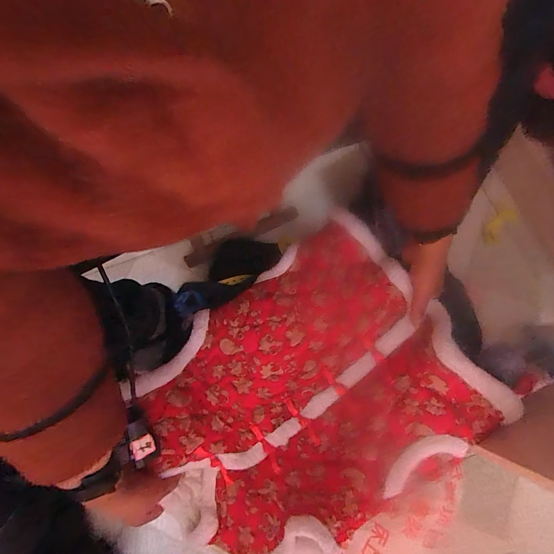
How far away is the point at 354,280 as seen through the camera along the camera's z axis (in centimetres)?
53.7

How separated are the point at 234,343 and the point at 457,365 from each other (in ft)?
1.083

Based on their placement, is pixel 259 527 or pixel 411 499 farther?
pixel 259 527

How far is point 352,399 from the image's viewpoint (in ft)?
1.598

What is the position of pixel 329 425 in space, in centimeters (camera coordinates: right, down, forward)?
(8.3, 23.1, 48.9)

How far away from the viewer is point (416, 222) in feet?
1.309

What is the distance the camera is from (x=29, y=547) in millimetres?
448

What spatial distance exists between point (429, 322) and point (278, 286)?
246 mm

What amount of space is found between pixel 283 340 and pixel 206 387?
0.464 feet

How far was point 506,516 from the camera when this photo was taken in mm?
520

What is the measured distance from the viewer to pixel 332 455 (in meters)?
0.466

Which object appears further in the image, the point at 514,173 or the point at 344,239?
the point at 514,173

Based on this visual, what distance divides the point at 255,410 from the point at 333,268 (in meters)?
0.270

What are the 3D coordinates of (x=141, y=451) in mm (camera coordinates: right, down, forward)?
(-160, 210, 394)

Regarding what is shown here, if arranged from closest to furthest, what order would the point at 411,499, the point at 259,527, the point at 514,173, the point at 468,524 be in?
the point at 411,499, the point at 259,527, the point at 468,524, the point at 514,173

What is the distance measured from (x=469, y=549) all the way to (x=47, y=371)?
0.705 meters

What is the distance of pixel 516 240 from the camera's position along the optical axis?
64.2cm

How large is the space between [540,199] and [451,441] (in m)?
0.504

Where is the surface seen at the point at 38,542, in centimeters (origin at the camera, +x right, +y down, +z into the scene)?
(-32.8, 36.9, 46.2)

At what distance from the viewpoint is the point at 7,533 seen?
1.396ft

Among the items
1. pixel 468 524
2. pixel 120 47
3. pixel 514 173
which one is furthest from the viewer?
pixel 514 173

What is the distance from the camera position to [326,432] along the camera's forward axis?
1.597ft

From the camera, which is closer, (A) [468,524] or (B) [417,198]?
(B) [417,198]
